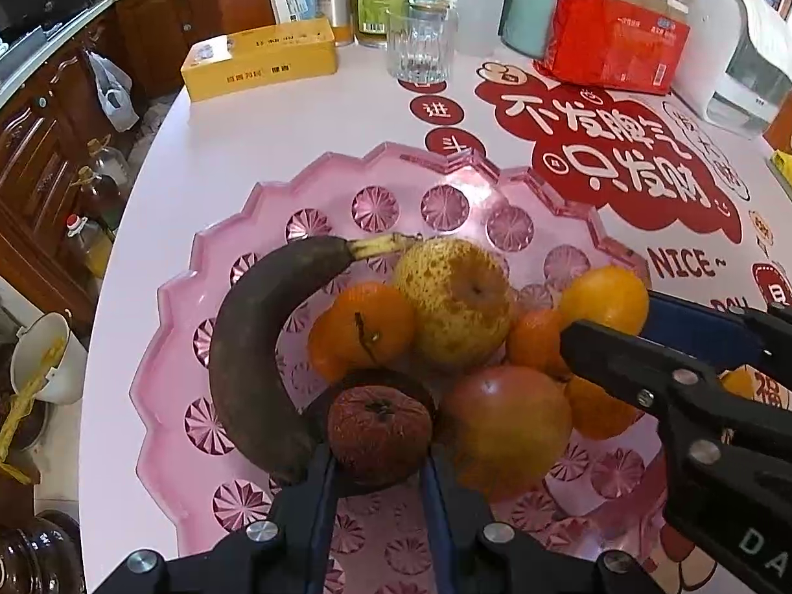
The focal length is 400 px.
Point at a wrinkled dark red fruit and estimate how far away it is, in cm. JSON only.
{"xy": [380, 431], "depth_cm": 11.0}
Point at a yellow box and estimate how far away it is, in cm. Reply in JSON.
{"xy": [247, 59], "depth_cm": 34.3}
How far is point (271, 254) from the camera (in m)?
0.197
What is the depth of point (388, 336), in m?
0.172
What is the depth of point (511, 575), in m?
0.065
